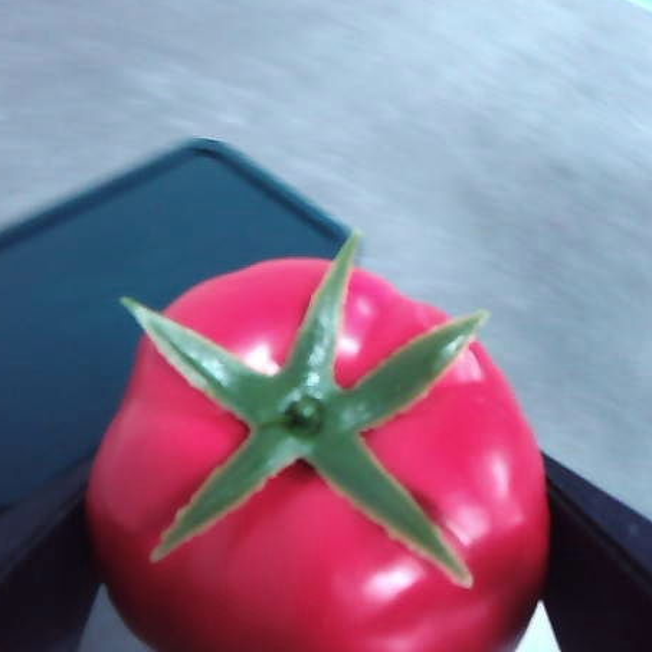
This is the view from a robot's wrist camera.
The distance between the lens and the tomato @ (315, 465) is 96 mm.
